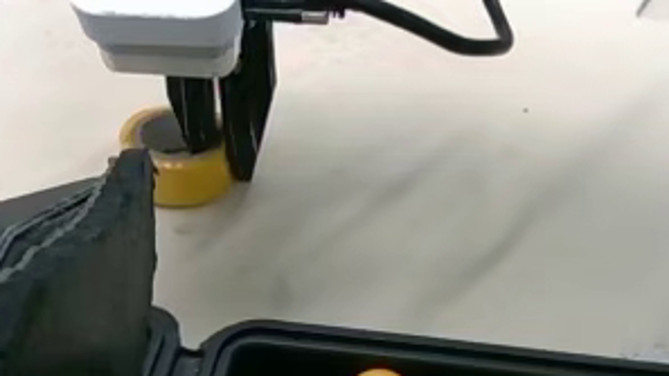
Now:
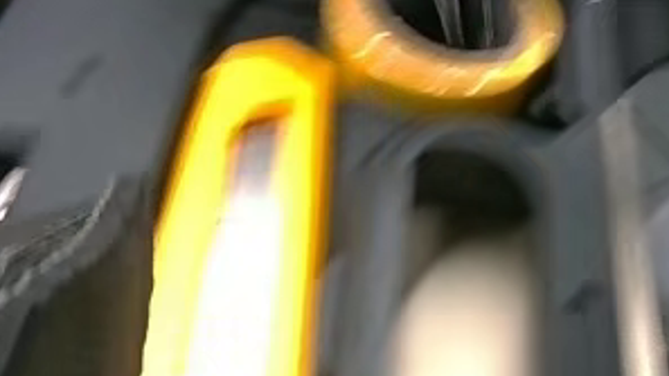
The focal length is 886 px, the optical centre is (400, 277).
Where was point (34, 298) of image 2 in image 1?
on the gripper
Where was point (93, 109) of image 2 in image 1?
out of view
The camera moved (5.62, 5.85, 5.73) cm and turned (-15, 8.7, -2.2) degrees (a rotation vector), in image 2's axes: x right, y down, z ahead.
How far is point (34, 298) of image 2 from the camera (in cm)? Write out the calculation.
Match in image 1: it moves with the camera, so can't triangulate
Depth ≈ 6.5 cm
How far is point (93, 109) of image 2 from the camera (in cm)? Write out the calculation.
Match in image 1: out of view, so can't triangulate
Depth ≈ 19.1 cm
